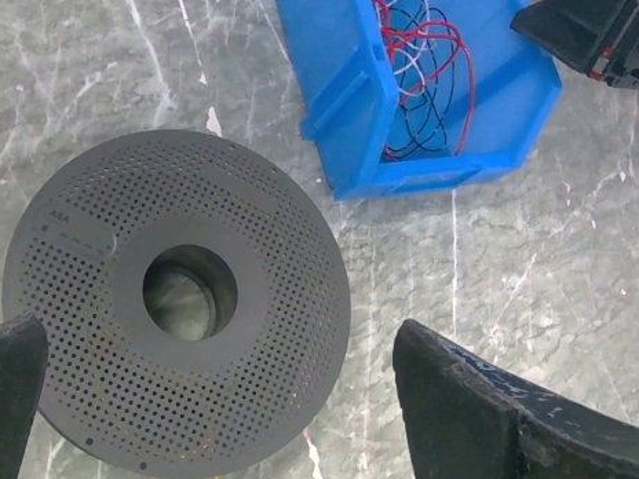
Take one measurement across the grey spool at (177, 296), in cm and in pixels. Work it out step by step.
Physical size ≈ 19.7 cm
Edges: (118, 137), (241, 468)
Size in pixels = √((241 - 118)² + (468 - 137)²) = 353 px
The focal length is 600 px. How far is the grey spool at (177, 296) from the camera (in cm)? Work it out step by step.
Depth = focal length · physical size / size in pixels = 600 · 19.7 / 353 = 33.5 cm
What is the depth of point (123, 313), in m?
0.319
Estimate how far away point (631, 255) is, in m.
0.551
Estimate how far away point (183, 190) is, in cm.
35.0
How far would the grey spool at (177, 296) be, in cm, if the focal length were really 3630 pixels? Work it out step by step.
Depth = focal length · physical size / size in pixels = 3630 · 19.7 / 353 = 202.6 cm
